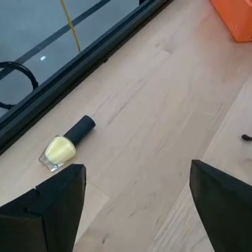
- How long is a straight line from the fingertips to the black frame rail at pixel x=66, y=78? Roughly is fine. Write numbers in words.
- seven inches
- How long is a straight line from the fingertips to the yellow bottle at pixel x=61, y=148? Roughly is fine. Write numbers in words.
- four inches
